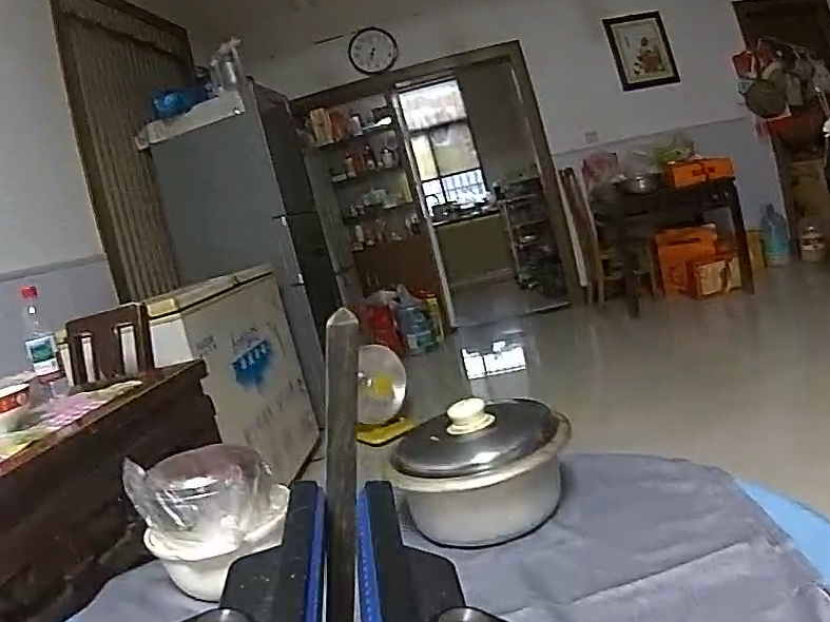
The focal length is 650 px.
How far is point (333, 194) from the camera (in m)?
4.665
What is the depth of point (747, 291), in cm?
353.0
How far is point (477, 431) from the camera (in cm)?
68.6
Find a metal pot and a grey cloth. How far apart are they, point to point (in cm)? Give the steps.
Metal pot: pixel (476, 478), depth ≈ 63.5 cm
Grey cloth: pixel (657, 559), depth ≈ 53.3 cm
Offset in the image plane ≈ 17.6 cm
Depth offset = 63.5 - 53.3 = 10.2 cm
Total distance = √(offset in the image plane² + depth offset²) = √(17.6² + 10.2²) = 20.3 cm
